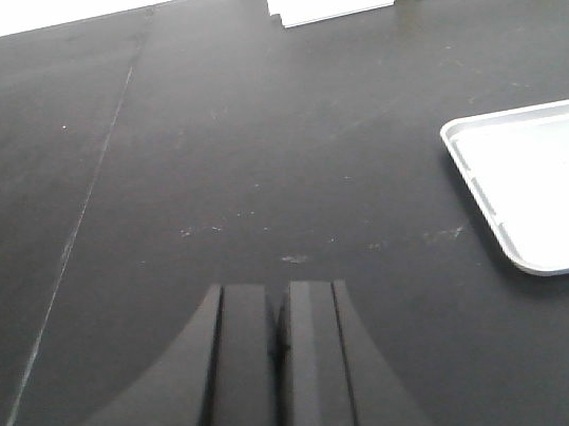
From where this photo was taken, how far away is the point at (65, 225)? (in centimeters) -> 37.9 cm.
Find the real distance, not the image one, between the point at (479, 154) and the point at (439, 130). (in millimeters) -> 43 mm.
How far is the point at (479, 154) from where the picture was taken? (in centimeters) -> 34.9 cm.
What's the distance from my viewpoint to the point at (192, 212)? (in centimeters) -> 36.3 cm.
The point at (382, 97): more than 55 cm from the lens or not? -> No.
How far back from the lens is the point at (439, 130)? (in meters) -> 0.382 m.
